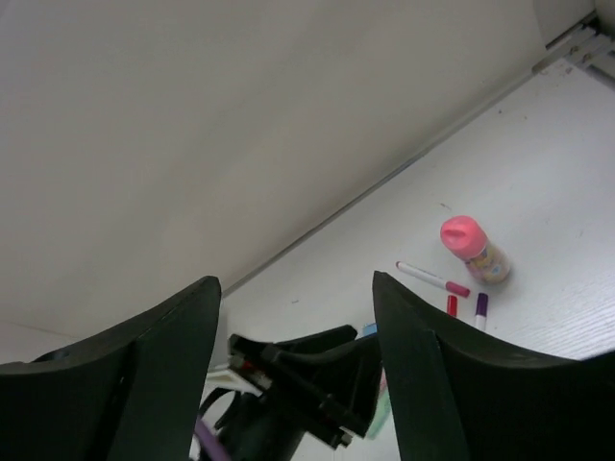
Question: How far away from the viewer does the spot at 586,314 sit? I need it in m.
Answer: 0.410 metres

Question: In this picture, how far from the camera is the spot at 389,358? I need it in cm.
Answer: 12.3 centimetres

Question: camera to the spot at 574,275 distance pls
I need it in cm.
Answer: 43.5 centimetres

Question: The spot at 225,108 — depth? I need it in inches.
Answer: 22.8 inches

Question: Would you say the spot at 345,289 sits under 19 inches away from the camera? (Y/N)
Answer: N

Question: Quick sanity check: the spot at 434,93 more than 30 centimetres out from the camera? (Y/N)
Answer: Y

